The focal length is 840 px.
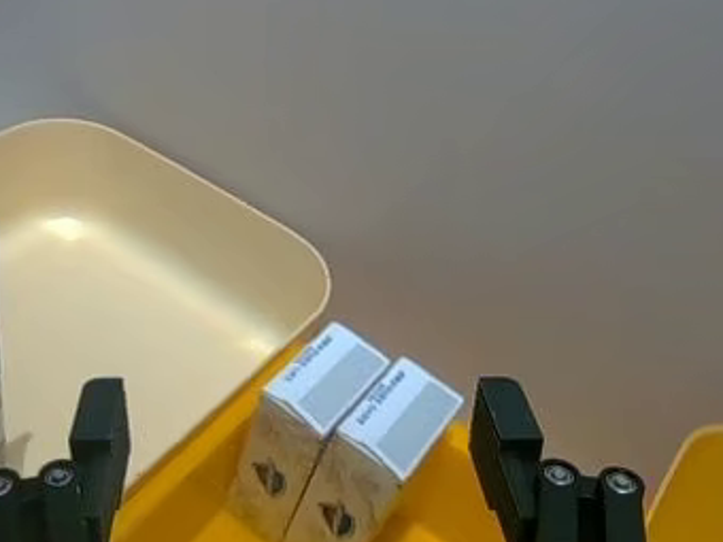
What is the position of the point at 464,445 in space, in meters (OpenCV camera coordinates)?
(0.048, 0.084, 0.416)

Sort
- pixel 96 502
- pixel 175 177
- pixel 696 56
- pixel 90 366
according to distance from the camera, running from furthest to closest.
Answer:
pixel 175 177 > pixel 90 366 > pixel 696 56 > pixel 96 502

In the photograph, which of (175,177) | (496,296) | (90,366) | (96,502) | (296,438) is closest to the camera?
(96,502)

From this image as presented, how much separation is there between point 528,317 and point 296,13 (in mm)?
197

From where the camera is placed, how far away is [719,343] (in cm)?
39.4

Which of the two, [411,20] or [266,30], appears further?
[266,30]

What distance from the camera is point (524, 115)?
0.39 metres

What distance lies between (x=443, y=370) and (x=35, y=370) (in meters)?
0.24

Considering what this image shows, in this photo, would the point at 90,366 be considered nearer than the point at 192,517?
No

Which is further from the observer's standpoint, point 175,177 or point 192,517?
point 175,177

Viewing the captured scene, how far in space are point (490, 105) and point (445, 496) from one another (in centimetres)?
19.4

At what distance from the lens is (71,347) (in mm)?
493

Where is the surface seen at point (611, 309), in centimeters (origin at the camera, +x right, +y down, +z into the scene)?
(11.6, 1.8, 41.5)

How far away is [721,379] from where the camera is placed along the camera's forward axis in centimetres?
40.1

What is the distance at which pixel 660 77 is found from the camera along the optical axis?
0.35 m

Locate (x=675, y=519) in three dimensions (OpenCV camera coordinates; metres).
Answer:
(0.149, 0.120, 0.430)

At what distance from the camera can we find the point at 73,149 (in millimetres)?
547

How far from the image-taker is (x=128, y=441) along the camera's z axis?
0.535 feet

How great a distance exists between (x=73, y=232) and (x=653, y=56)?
1.282 feet

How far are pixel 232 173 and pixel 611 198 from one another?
22.5 cm

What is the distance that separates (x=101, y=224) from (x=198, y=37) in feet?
0.55

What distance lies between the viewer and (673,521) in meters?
0.43

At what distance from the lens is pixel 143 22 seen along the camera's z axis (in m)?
0.49
